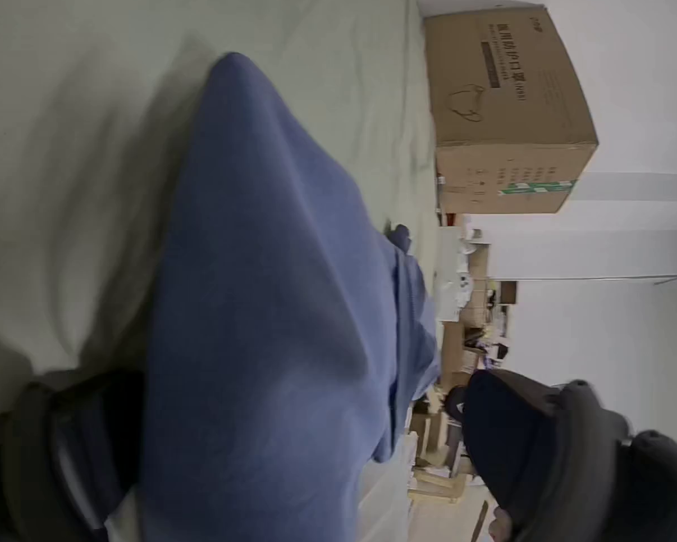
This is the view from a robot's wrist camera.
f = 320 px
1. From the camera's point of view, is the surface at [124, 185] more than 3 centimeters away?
Yes.
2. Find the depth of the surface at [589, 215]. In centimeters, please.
247.6
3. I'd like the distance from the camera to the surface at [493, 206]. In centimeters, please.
114.8
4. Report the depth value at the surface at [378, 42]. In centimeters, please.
27.6
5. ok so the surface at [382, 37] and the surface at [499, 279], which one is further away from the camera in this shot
surface at [499, 279]
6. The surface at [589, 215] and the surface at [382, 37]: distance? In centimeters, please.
324.7
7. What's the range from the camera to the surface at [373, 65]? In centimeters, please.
25.6
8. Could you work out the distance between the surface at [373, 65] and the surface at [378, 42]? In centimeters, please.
5.3
